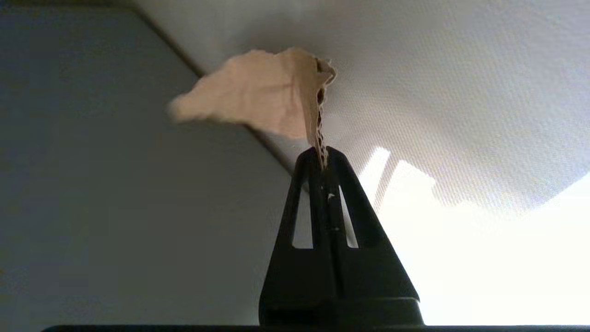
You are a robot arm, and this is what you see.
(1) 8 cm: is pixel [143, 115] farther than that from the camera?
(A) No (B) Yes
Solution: (B)
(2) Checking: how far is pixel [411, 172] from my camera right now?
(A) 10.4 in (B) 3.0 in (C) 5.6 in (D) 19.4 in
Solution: (C)
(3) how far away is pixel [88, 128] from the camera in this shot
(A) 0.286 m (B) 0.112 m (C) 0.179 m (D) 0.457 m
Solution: (C)
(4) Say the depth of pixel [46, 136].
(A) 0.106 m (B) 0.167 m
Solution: (B)
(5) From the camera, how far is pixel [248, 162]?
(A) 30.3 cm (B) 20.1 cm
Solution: (B)
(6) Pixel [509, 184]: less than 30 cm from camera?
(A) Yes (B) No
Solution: (A)
